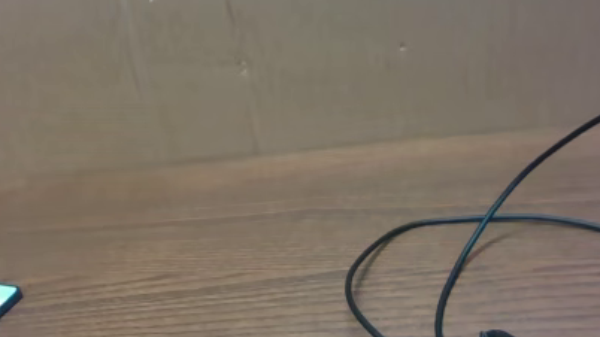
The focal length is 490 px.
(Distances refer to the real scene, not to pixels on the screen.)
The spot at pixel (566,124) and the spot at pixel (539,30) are 11.4 cm apart.
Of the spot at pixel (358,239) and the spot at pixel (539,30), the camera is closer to the spot at pixel (358,239).
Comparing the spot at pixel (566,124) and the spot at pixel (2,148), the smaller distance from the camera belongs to the spot at pixel (566,124).
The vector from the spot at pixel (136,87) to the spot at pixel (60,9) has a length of 13.9 cm.
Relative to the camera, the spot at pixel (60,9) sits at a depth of 60.1 cm.
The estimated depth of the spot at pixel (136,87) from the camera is 63.4 cm.
